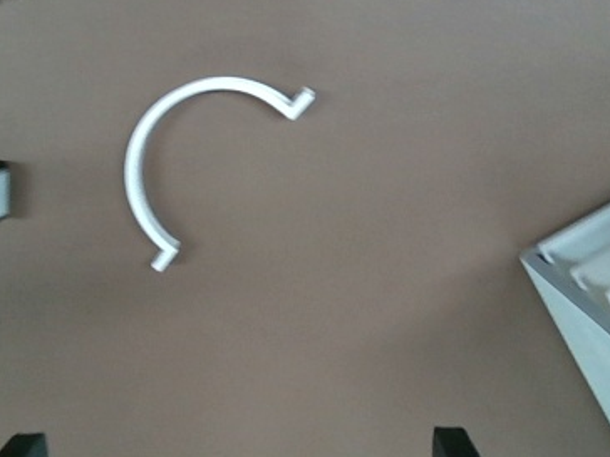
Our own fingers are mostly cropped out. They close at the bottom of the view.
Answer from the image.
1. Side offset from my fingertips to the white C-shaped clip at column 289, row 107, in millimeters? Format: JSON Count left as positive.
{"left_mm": -13}
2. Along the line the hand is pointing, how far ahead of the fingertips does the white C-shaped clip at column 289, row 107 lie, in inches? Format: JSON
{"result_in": 14.7}
